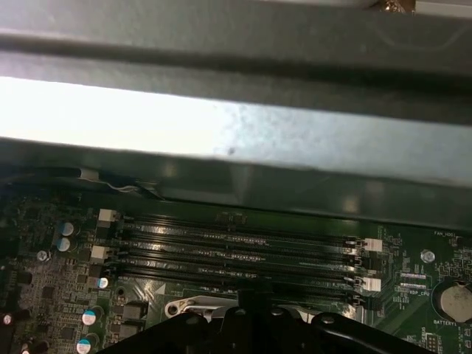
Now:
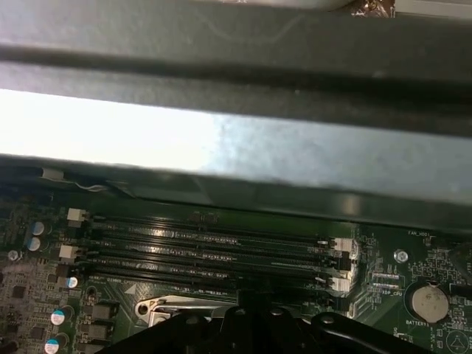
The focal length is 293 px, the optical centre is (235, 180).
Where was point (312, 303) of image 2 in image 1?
[340, 303]
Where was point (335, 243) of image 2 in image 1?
[365, 243]
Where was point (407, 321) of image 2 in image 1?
[435, 321]
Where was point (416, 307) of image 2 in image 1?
[444, 306]
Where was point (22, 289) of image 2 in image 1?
[51, 289]
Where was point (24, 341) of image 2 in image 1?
[54, 341]
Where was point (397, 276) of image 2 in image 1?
[424, 276]
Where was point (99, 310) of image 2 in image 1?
[129, 310]
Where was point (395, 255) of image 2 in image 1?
[422, 255]
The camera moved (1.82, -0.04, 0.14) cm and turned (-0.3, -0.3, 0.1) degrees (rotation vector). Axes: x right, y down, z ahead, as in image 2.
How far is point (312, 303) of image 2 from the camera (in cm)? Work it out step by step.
Match in image 1: (340, 303)
Lens distortion: small
Without the rotation = (340, 303) rotated by (0.3, 0.3, -0.1) degrees = (342, 301)
Shift in x = 342 − 312 = 30 px
Pixels from centre = 342 − 235 = 107 px
Depth = (focal length × move right − pixels from centre × move ahead) ÷ shift = (293 × 1.82 − 107 × 0.14) ÷ 30 = (533.26 − 14.98) ÷ 30 = 518.28 ÷ 30 = 17.3 cm
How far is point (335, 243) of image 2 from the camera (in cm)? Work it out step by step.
Match in image 1: (365, 243)
Lens distortion: small
Without the rotation = (365, 243) rotated by (0.3, 0.3, -0.1) degrees = (367, 241)
Shift in x = 367 − 335 = 32 px
Pixels from centre = 367 − 235 = 132 px
Depth = (focal length × move right − pixels from centre × move ahead) ÷ shift = (293 × 1.82 − 132 × 0.14) ÷ 32 = (533.26 − 18.48) ÷ 32 = 514.78 ÷ 32 = 16.1 cm
